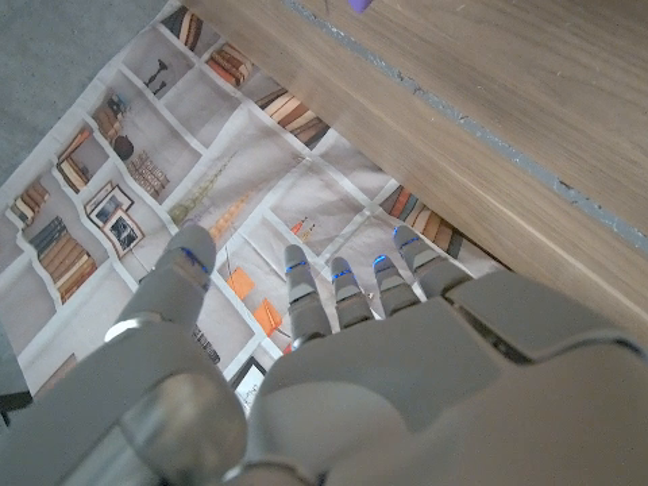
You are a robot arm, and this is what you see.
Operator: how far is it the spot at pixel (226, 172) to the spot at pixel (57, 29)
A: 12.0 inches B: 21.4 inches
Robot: B
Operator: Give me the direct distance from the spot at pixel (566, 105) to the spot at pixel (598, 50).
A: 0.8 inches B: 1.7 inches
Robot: B
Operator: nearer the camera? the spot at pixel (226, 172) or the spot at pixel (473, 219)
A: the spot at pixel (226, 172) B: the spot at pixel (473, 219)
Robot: B
